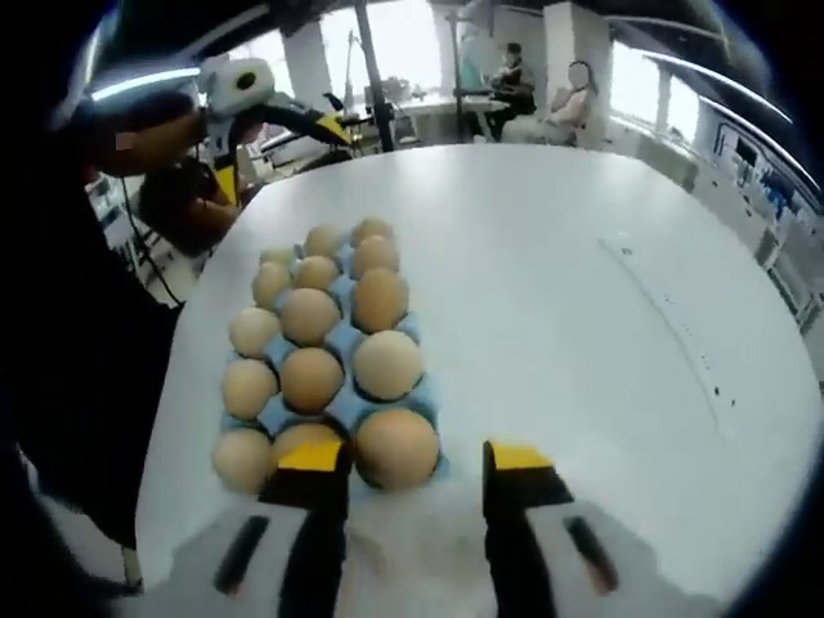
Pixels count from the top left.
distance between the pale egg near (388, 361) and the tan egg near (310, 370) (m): 0.043
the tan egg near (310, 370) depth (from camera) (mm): 139
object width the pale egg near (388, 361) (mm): 39
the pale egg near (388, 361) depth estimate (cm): 14.2
